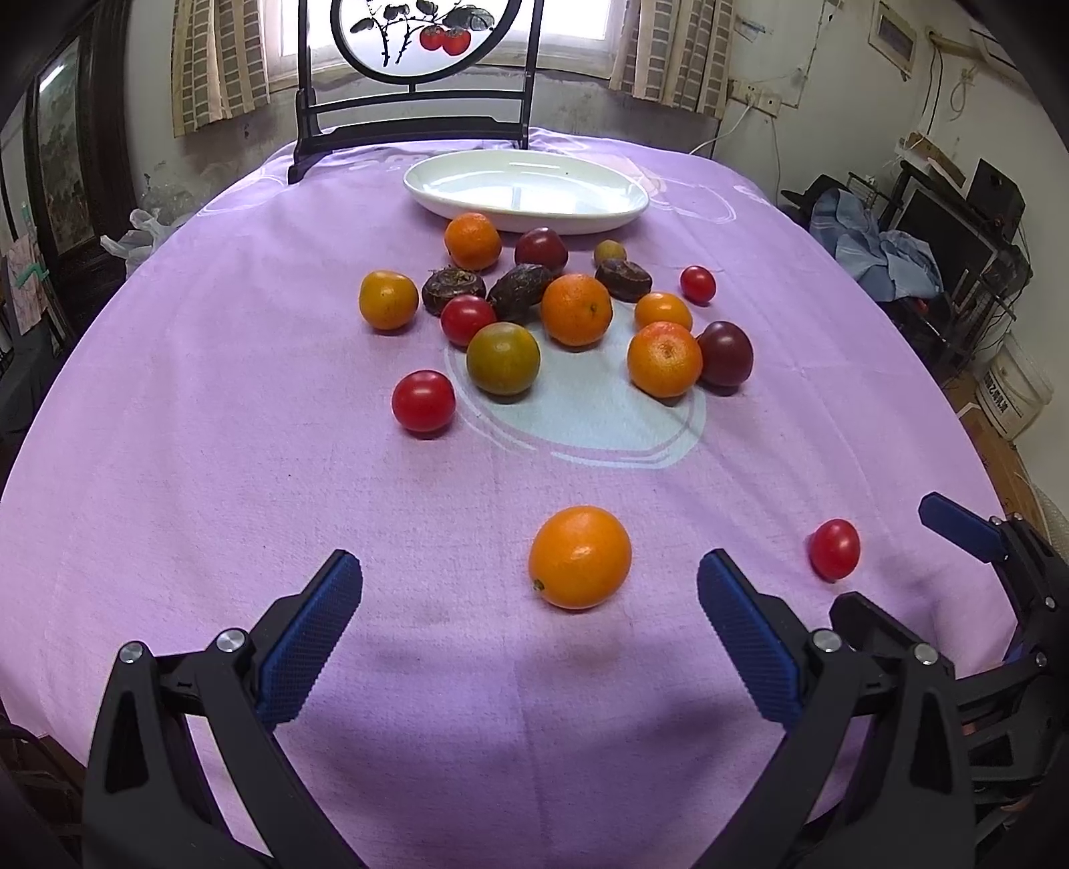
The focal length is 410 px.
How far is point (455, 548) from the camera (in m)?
0.16
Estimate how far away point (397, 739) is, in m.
0.11
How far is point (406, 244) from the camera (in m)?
0.31
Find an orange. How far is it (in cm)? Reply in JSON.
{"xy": [579, 556], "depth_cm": 13.3}
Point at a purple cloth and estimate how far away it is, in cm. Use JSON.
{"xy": [200, 435], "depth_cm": 17.7}
